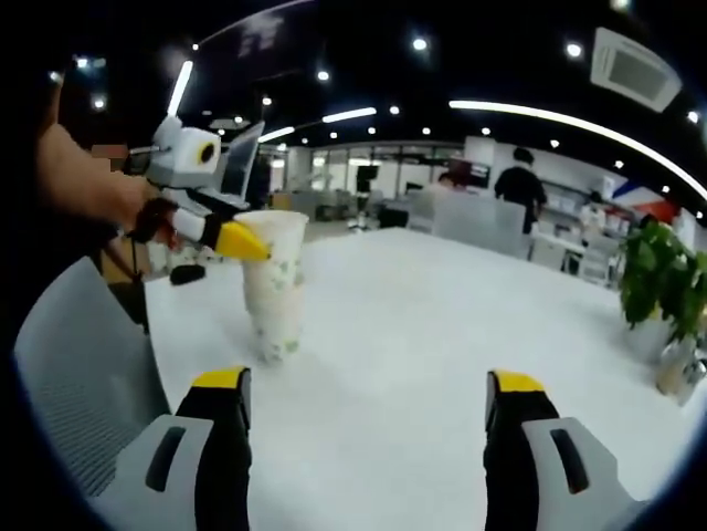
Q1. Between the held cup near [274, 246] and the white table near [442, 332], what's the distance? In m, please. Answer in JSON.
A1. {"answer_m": 0.293}

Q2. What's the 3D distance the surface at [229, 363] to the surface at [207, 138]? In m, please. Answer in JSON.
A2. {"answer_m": 0.265}

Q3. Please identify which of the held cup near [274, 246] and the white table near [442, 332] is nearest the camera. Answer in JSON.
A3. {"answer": "held cup"}

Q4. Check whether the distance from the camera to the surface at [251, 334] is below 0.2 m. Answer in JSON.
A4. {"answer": false}

